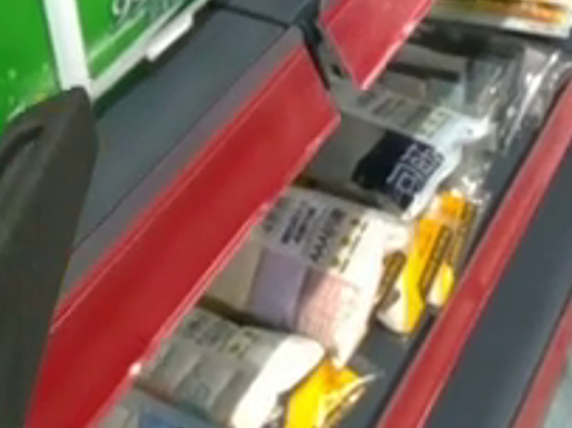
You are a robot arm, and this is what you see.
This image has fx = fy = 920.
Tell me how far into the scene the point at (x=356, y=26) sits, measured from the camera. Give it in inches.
16.5 inches
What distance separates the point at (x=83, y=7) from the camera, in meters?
0.327 meters
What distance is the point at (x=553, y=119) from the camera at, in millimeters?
963 millimeters
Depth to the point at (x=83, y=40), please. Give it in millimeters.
335 millimeters
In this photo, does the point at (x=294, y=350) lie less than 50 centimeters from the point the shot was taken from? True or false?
false
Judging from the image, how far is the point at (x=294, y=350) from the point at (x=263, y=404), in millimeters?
51 millimeters
